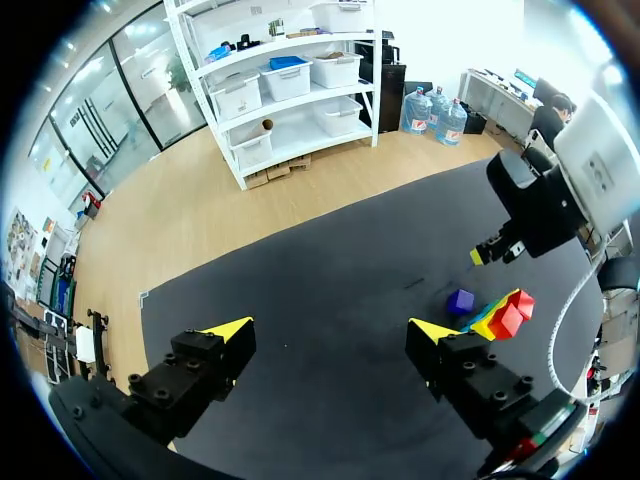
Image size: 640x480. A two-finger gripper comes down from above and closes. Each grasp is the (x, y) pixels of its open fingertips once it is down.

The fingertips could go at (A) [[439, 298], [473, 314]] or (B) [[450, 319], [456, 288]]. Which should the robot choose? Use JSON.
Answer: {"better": "B", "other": "blocked"}

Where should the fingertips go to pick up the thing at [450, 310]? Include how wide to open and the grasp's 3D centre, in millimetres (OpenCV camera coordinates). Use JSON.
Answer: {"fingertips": [[451, 325], [465, 287]], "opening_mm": 70, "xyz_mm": [206, 98, 280]}

